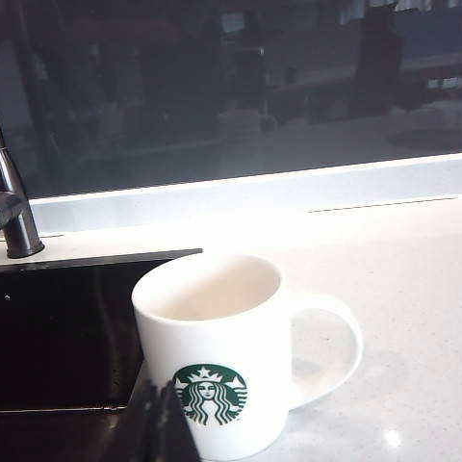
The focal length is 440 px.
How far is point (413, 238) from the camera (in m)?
0.483
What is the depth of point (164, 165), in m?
0.632
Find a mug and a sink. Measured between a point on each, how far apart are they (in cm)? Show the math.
Mug: at (216, 351), depth ≈ 20.8 cm
Sink: at (5, 337), depth ≈ 48.4 cm
Difference in the image plane ≈ 23.1 cm
Depth difference = 48.4 - 20.8 = 27.6 cm
Straight-line distance = √(difference in the image plane² + depth difference²) = √(23.1² + 27.6²) = 36.0 cm
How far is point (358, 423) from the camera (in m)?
0.255
